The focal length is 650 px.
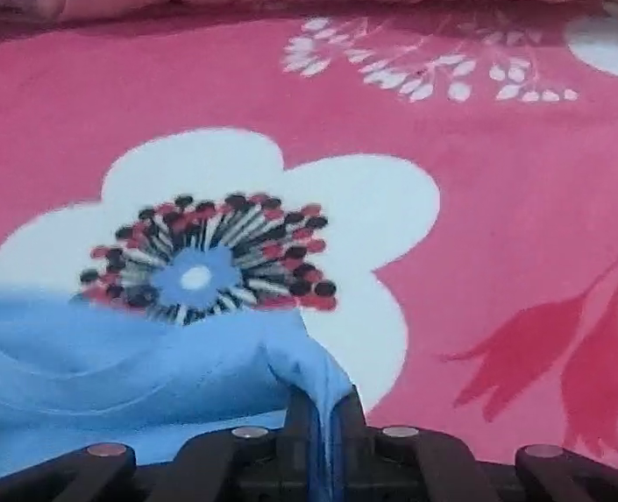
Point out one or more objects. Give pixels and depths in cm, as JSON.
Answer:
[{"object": "pink bed", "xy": [571, 249], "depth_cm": 32.4}]

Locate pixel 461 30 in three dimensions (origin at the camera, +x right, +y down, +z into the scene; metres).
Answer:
(0.118, -0.172, 0.476)

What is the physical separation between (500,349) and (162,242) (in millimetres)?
187

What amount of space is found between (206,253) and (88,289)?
67 millimetres

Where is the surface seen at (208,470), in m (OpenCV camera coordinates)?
(-0.014, 0.029, 0.083)

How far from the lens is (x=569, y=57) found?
0.450m

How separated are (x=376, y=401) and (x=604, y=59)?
0.336 m

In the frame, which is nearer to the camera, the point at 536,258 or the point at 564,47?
the point at 536,258

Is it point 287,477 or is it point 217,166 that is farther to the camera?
point 217,166

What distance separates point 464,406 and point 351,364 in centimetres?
5.4

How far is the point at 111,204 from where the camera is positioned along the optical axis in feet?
1.235

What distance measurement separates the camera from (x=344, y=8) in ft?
1.675

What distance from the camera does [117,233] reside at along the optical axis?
1.177 feet

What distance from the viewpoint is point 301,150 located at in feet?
1.292

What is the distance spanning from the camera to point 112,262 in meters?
0.345

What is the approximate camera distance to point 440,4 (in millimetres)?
502

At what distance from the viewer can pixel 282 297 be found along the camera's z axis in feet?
1.046

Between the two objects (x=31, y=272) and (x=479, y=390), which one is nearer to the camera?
(x=479, y=390)
